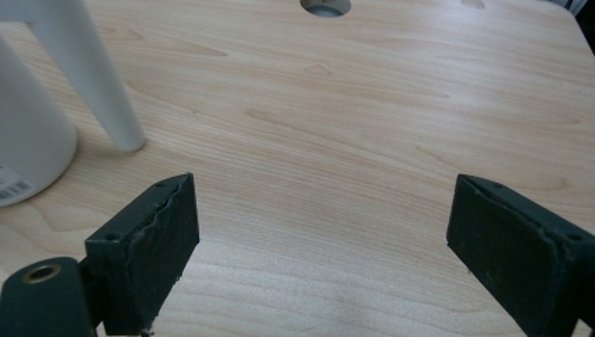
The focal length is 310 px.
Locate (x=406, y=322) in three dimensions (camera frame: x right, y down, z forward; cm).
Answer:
(5.2, 7.4, 14.6)

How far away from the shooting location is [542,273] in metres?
0.063

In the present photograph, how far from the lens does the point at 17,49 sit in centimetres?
22.9

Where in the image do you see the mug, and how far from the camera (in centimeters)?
(28, 132), 14.5 centimeters

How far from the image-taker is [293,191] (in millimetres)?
180

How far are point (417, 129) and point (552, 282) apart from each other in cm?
16.4

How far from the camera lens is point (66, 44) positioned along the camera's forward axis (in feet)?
0.392

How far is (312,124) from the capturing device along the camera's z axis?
8.21 inches

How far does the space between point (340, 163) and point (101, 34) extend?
0.220m

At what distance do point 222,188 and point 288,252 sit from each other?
0.053 m

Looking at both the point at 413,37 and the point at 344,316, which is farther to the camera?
the point at 413,37

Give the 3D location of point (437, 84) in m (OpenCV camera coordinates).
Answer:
(0.111, -0.066, 0.241)

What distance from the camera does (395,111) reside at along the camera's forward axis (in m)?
0.221

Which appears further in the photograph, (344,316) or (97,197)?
(97,197)

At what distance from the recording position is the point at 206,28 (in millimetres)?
259

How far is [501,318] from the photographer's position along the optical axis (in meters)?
0.150

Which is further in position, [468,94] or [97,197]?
[468,94]

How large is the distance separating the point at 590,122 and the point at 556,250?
9.75 inches
